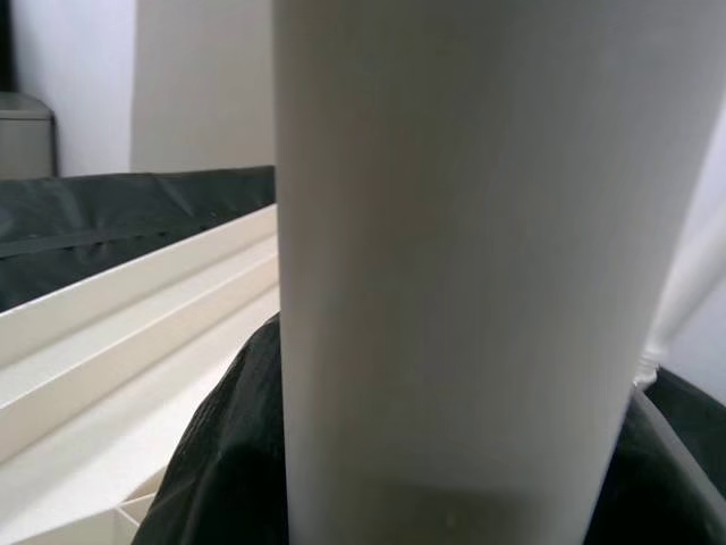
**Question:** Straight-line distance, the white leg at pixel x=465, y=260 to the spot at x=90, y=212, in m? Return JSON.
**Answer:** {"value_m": 0.415}

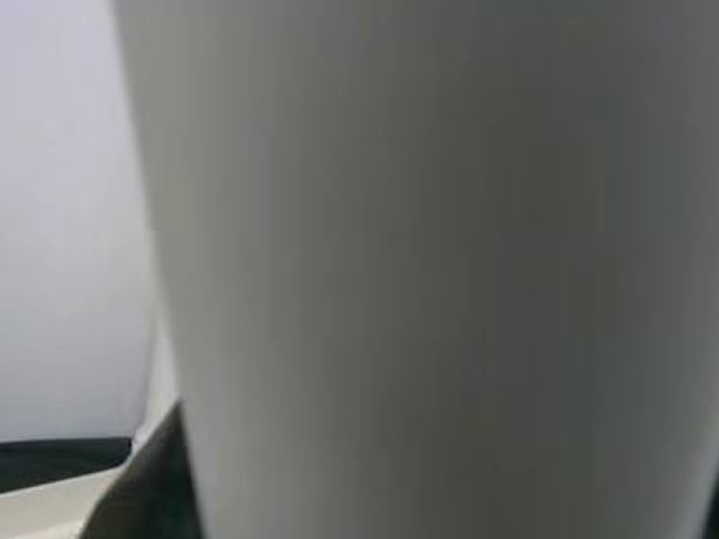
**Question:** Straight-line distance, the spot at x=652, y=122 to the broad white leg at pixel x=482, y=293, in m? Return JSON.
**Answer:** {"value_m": 0.018}

